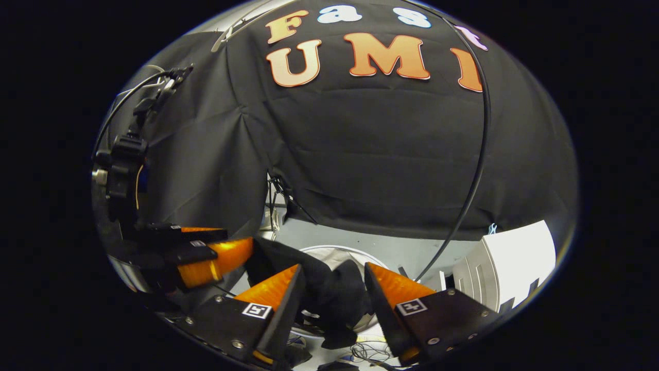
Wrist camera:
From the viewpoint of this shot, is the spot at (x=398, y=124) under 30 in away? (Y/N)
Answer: Y
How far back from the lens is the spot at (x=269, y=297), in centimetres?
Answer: 8.2 cm
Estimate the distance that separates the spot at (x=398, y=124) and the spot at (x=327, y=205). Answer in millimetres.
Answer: 705 mm
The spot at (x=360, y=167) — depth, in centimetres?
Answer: 80.6 cm
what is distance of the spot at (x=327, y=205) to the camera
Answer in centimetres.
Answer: 106.9 cm
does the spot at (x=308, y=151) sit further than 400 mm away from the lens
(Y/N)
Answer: Y
